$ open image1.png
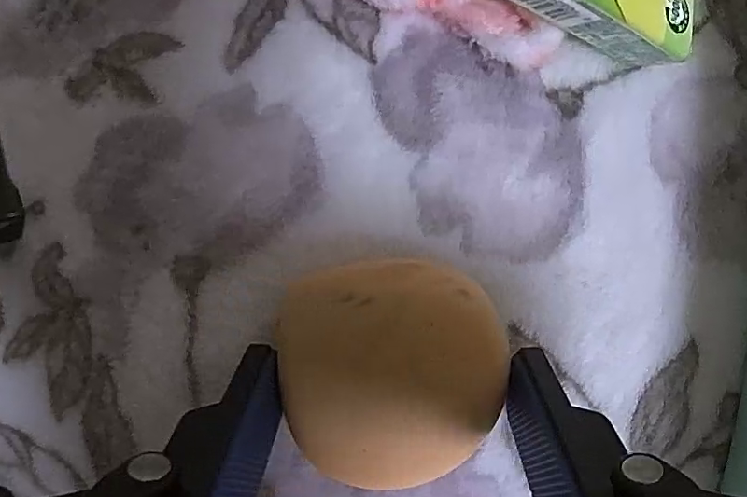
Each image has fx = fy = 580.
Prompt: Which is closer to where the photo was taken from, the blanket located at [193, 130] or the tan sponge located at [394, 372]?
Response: tan sponge

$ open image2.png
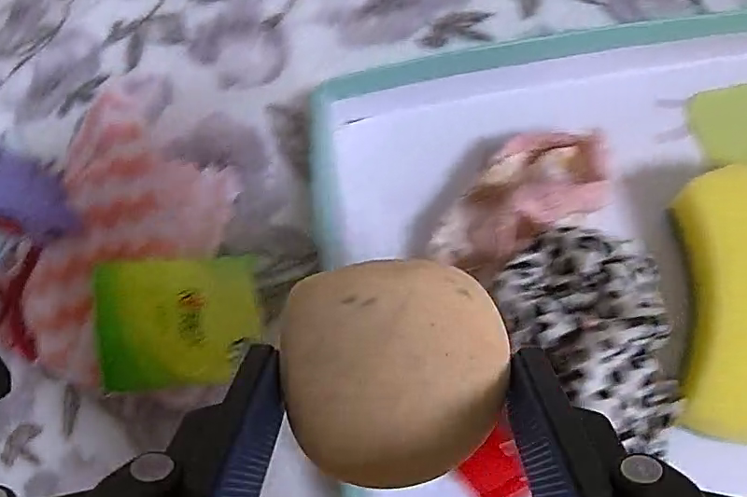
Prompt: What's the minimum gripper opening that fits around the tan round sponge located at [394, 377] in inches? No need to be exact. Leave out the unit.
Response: 2

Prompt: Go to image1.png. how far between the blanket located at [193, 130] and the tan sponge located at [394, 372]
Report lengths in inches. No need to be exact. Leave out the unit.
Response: 3

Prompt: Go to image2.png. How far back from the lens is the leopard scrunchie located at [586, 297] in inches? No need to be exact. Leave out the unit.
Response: 6

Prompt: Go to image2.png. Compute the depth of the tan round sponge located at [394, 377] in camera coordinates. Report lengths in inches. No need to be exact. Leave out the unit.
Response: 4

